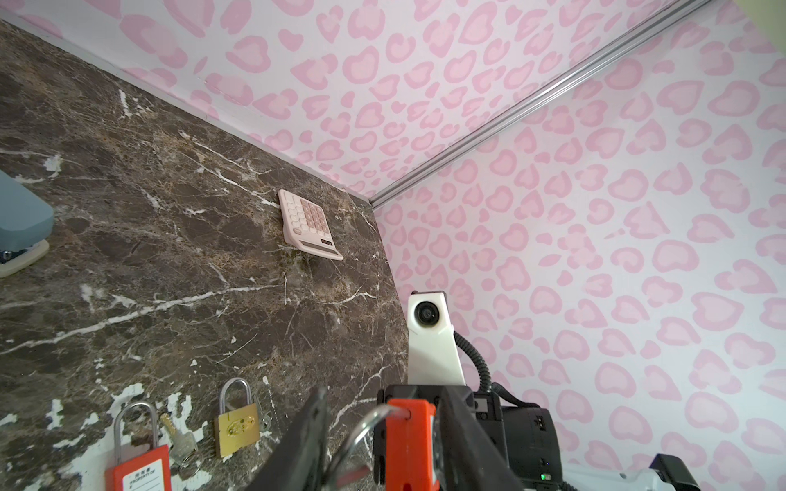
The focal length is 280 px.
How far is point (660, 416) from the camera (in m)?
0.573
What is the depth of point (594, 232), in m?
0.661
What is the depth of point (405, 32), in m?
0.487
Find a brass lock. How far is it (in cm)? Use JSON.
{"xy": [236, 425], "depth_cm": 31.2}
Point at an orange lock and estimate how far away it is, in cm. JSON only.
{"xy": [140, 474], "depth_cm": 23.4}
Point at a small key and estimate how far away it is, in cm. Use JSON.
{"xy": [184, 452], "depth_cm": 27.7}
